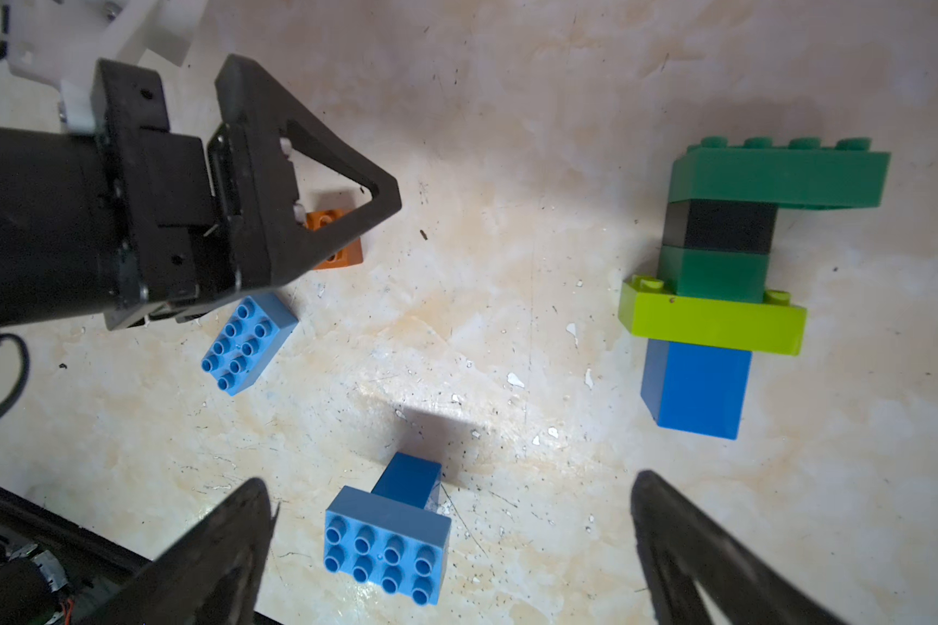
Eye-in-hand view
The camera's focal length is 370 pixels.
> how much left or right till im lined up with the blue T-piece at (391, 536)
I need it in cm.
Left: 3.0 centimeters.
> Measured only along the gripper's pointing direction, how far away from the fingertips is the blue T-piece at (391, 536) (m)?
Roughly 0.049 meters.
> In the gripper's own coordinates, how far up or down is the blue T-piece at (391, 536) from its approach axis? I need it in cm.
Down: 9.8 centimeters.
